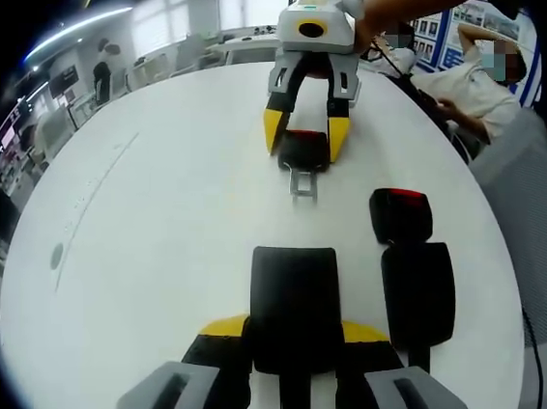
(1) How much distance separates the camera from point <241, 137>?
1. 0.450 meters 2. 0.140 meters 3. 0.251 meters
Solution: 3.
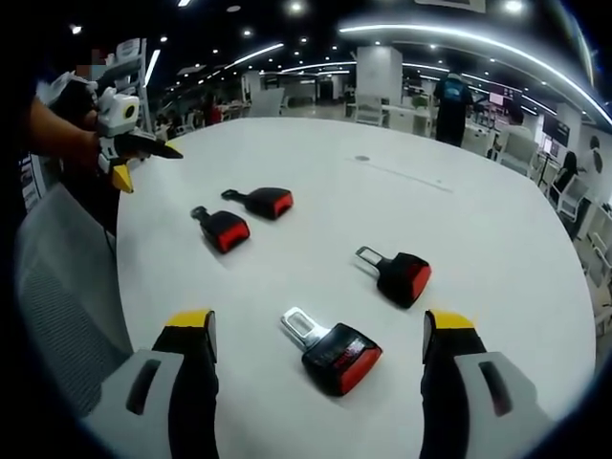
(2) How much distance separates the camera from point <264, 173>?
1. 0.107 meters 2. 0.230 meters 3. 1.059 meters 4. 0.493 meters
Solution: 4.
